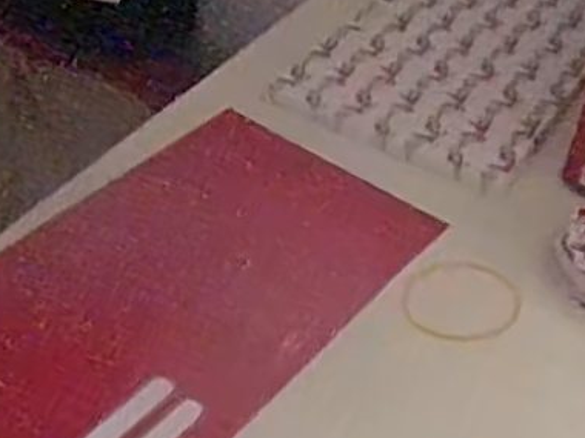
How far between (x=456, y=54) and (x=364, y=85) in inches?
3.33

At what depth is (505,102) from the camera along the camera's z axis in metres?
0.636

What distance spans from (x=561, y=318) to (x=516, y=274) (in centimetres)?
3.5

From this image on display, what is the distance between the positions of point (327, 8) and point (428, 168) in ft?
0.625

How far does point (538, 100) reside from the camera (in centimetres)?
64.2

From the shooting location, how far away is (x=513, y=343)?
48.5 centimetres

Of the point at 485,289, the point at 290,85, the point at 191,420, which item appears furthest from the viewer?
the point at 290,85

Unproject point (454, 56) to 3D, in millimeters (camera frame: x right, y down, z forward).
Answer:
(118, -118, 677)

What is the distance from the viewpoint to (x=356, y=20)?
0.701 meters

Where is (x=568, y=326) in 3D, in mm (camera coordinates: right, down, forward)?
(145, 56, 496)

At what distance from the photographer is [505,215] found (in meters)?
0.554

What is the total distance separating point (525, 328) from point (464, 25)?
0.974 ft

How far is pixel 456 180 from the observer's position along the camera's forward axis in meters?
0.577

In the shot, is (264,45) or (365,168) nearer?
(365,168)

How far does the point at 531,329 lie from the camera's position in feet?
1.617

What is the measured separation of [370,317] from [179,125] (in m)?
0.198

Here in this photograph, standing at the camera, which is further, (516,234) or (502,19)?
(502,19)

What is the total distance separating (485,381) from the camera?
0.468 m

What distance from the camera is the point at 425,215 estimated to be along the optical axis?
54.6 centimetres

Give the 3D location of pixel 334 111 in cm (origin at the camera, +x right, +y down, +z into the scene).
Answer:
(2.8, -7.1, 61.7)

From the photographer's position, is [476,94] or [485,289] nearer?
[485,289]

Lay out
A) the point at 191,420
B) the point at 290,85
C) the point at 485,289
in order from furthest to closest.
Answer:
the point at 290,85
the point at 485,289
the point at 191,420
